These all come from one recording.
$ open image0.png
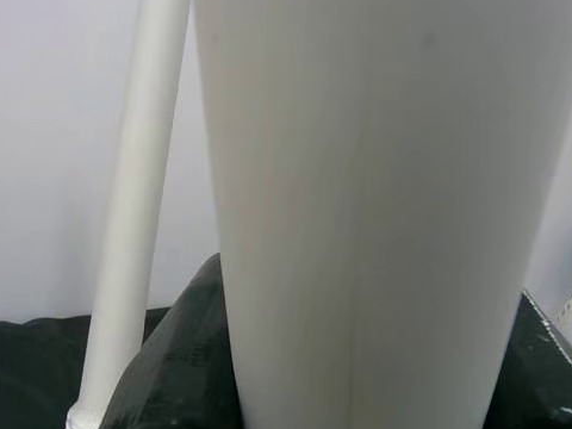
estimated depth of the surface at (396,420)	5 cm.
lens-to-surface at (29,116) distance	44 cm.
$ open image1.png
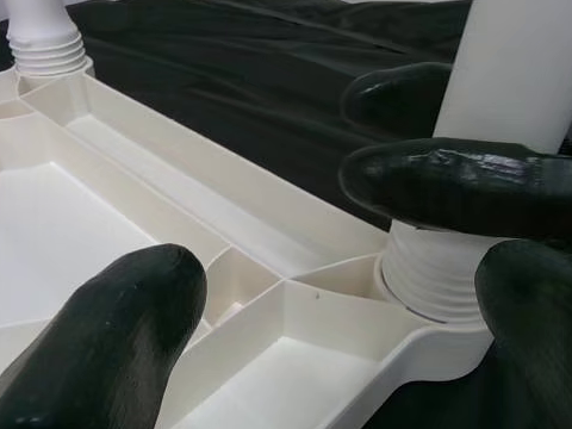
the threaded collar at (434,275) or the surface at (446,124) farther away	The threaded collar at (434,275).
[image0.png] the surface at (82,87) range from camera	45 cm.
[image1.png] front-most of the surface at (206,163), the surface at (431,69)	The surface at (431,69).
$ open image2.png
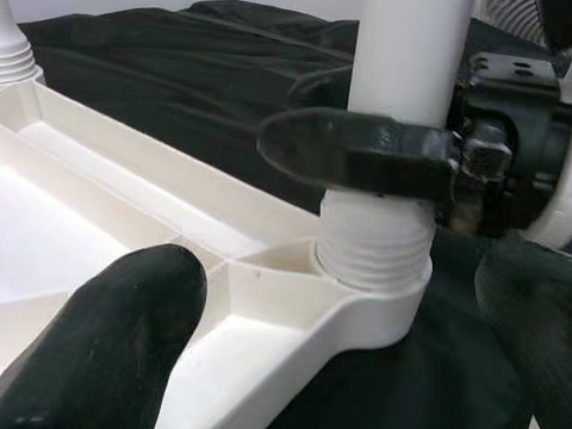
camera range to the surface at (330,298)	19 cm.
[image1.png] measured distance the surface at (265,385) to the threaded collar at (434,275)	8 cm.
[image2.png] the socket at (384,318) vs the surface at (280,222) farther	The surface at (280,222).
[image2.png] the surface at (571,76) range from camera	14 cm.
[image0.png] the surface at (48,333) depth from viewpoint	49 cm.
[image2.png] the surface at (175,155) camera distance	27 cm.
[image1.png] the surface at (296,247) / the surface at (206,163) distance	8 cm.
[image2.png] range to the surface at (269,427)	17 cm.
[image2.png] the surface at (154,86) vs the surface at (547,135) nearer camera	The surface at (547,135).
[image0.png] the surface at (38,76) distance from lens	43 cm.
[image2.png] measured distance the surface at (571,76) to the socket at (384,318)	11 cm.
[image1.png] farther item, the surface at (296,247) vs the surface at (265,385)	The surface at (296,247).
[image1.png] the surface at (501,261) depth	9 cm.
